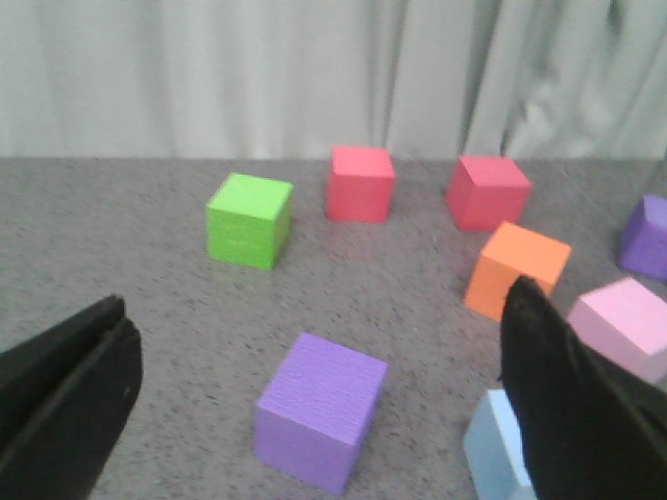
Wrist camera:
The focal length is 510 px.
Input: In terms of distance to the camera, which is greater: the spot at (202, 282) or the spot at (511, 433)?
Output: spot at (202, 282)
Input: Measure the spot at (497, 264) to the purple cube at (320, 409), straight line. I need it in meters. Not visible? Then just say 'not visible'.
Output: 0.198
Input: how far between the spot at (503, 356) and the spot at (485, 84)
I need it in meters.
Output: 0.568
